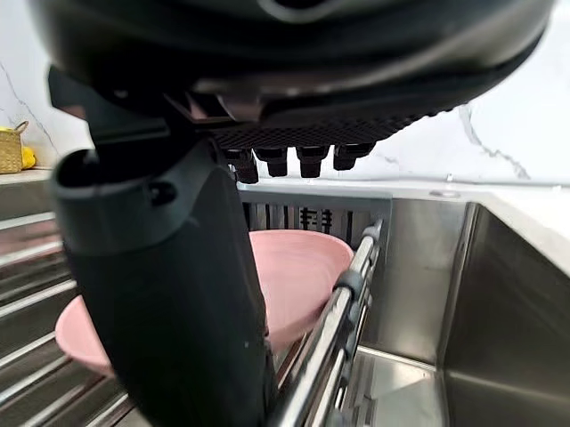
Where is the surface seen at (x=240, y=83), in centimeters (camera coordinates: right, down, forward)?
(-0.9, -2.4, 4.8)

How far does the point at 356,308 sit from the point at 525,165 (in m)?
0.374

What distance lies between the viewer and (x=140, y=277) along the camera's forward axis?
4.6cm

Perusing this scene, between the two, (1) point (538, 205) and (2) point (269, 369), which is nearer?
(2) point (269, 369)

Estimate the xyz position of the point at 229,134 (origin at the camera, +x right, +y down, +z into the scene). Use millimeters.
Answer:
(-16, -21, 68)

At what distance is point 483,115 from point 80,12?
1.470 feet

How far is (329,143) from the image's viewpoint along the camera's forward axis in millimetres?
86

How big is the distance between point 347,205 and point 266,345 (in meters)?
0.238

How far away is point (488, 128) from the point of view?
1.188ft

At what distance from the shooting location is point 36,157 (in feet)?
2.608

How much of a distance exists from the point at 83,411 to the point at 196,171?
9.08 inches

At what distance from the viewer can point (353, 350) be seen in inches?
4.86

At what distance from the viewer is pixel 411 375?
1.009ft

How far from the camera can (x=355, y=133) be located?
7.7cm

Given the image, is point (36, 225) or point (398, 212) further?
point (398, 212)

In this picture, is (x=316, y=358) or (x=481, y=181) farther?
(x=481, y=181)

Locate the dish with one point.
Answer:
[307, 270]

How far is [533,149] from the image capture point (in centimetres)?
34.8
